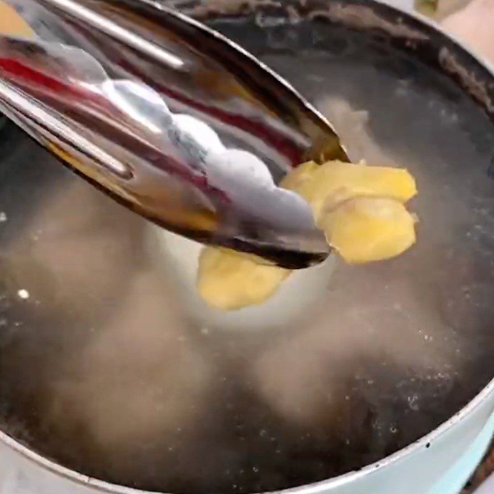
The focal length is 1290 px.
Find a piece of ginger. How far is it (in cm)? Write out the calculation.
Pixel: (336, 213)
Edges: (199, 291), (414, 180)
Size in the image = √((414 − 199)² + (291 − 180)²) = 242 px
True size ≈ 7.0 cm
Distance from the camera = focal length × true size / size in the image = 1290 × 7.0 / 242 = 37.3 cm
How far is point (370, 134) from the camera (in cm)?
43.1
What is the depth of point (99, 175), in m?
0.38
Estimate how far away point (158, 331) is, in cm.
38.7
